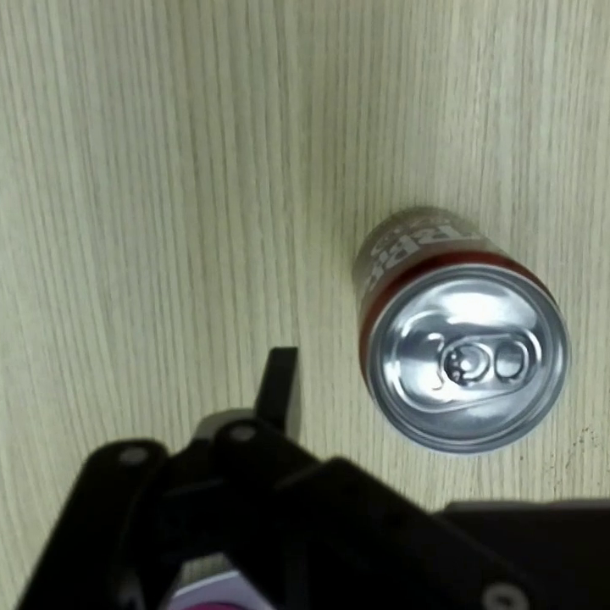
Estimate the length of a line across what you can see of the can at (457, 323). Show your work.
True size ~ 5.6 cm
Opposite edges: (384, 414), (512, 258)
Size in pixels = sqrt((512 - 384)**2 + (414 - 258)**2) = 202 px
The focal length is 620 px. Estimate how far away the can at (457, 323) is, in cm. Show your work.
Depth = focal length * true size / size in pixels = 620 * 5.6 / 202 = 17.2 cm
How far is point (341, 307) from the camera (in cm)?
27.2
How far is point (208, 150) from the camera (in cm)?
25.3
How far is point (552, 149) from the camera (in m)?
0.255
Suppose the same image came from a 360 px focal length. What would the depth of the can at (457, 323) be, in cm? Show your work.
Depth = focal length * true size / size in pixels = 360 * 5.6 / 202 = 10.0 cm
